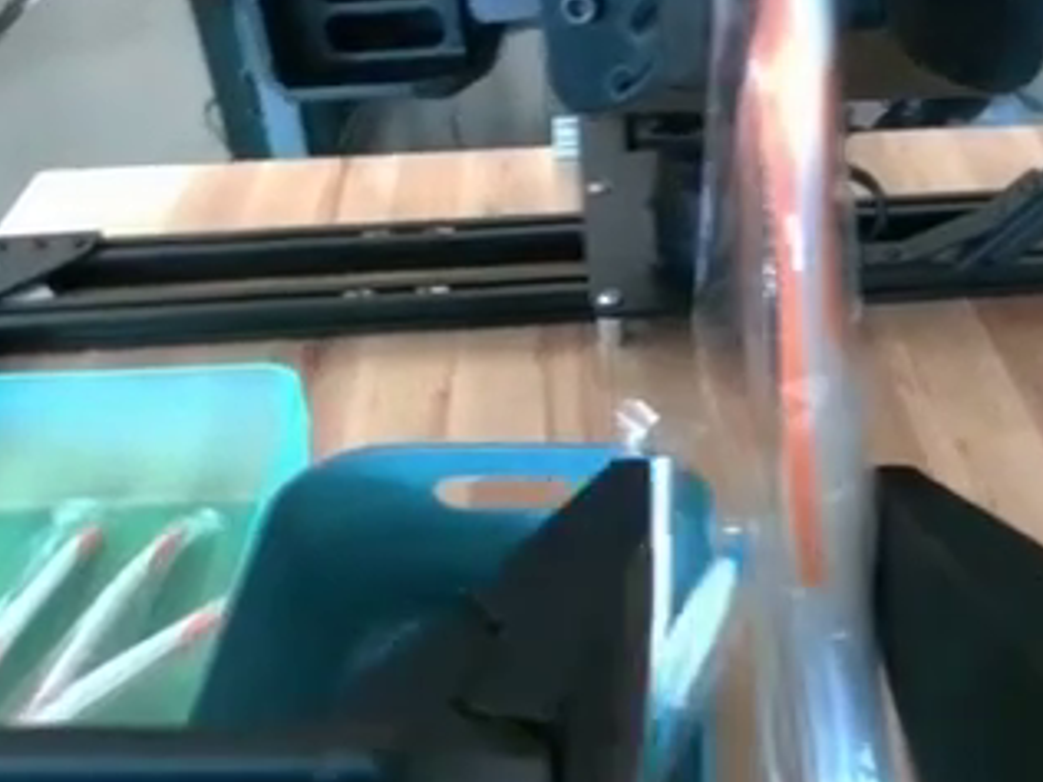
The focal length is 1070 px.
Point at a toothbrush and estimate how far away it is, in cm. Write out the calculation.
Pixel: (140, 579)
Edges: (27, 701), (207, 508)
Span in pixels = √((207 − 27)² + (701 − 508)²) = 264 px
Physical span ≈ 9.5 cm
Depth = focal length × physical span / span in pixels = 1070 × 9.5 / 264 = 38.5 cm
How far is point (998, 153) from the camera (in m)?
0.66
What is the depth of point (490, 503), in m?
0.37
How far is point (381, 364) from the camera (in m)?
0.52
